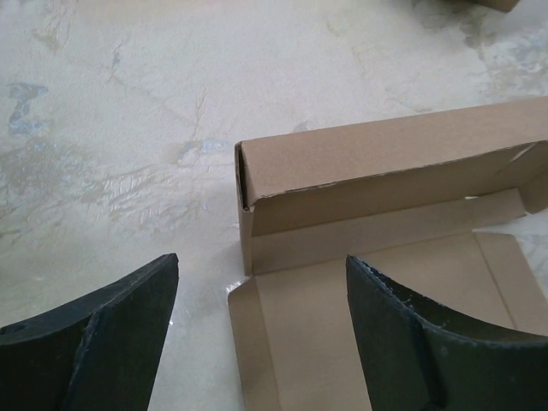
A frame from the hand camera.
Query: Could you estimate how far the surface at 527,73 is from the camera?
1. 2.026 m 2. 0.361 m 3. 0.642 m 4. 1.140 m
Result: 2
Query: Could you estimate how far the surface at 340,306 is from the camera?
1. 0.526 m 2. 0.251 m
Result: 2
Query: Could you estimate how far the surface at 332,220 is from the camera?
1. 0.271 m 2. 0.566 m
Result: 1
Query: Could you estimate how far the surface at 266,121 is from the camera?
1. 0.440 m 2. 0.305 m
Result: 2
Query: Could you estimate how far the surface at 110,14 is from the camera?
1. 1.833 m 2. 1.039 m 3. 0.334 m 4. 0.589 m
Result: 3
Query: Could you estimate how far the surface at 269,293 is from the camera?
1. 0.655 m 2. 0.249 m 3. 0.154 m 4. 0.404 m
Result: 2
